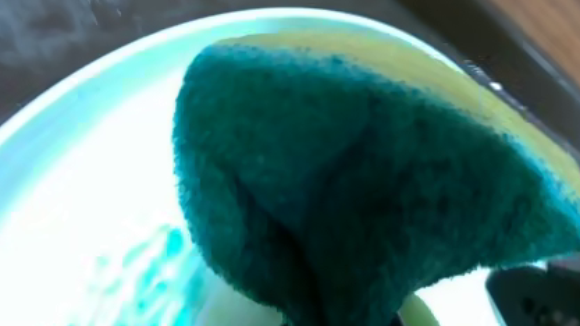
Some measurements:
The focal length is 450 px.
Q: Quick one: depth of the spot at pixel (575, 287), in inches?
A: 5.4 inches
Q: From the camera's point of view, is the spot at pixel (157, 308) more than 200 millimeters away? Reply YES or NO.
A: NO
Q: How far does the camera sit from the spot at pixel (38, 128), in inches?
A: 4.3 inches
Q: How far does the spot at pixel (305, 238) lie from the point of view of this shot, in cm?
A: 7.9 centimeters
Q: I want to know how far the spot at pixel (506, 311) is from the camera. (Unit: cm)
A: 15.8 centimeters
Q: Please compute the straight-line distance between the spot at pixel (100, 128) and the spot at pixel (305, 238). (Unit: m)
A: 0.062 meters
